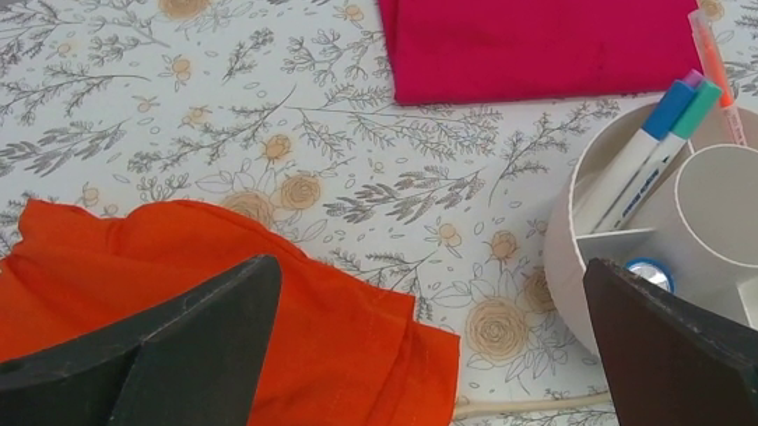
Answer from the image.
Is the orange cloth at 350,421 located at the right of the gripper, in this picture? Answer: no
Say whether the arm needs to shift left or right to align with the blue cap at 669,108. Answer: For the blue cap at 669,108, it's right.
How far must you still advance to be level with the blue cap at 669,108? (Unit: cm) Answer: Still 13.2cm.
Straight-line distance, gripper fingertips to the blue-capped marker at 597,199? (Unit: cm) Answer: Something like 17.6cm.
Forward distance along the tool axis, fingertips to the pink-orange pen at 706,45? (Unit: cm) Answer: Approx. 15.6cm.
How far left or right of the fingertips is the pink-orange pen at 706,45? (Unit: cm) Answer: Estimate: 13.7cm to the right.
